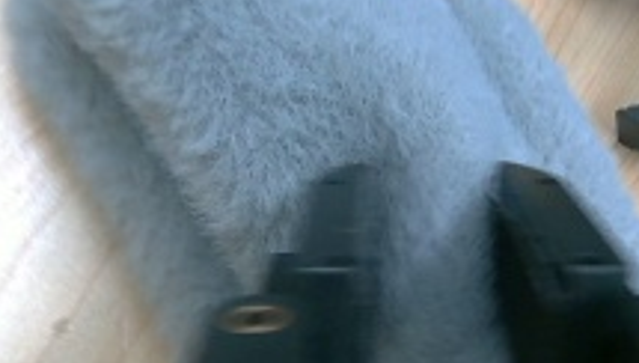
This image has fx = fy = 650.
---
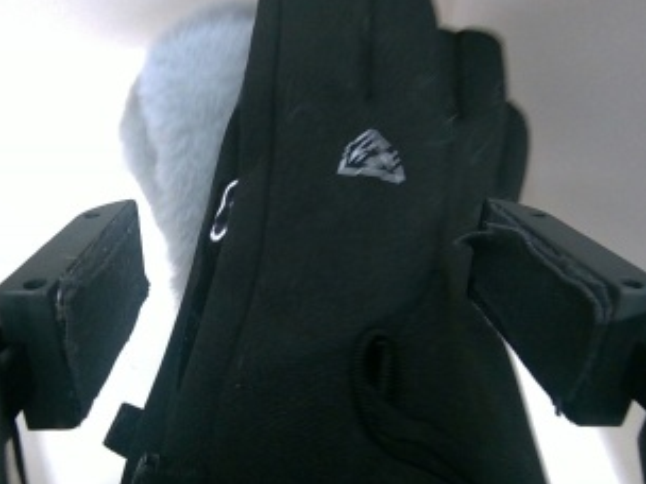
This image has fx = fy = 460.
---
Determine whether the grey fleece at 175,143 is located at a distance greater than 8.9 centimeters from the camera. Yes
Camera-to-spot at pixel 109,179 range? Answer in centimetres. 19.0
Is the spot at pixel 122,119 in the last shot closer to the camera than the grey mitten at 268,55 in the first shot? No
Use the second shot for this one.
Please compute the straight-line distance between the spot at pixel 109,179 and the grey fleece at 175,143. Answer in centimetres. 4.0
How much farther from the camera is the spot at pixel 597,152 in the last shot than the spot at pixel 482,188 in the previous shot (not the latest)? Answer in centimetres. 11.3
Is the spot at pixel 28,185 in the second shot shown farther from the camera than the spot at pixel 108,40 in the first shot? Yes
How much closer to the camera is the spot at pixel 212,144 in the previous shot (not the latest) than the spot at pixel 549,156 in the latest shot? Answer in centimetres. 9.9
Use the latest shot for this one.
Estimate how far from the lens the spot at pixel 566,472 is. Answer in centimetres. 19.1
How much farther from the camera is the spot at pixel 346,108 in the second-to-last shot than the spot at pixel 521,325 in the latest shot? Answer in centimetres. 3.0
